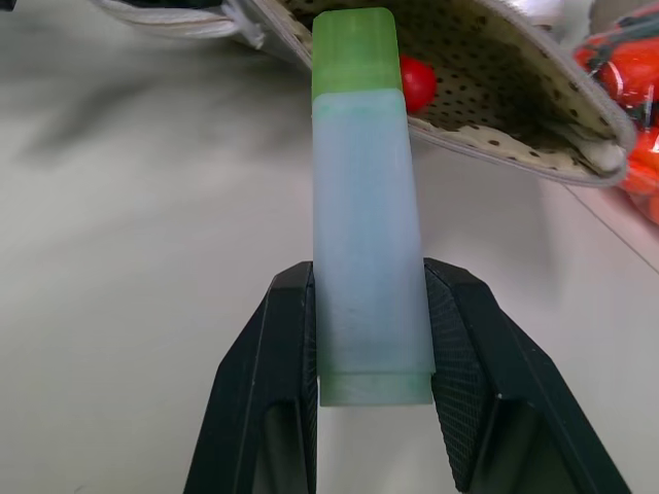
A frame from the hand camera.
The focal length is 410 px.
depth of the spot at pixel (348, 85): 10.0 cm
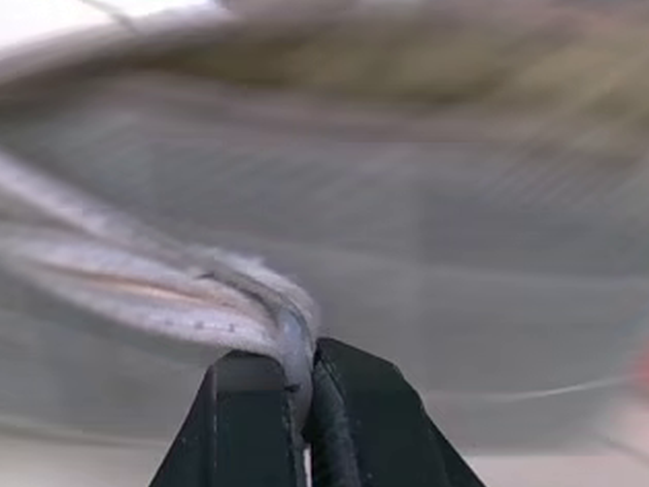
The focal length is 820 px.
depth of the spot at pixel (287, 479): 6.7 cm
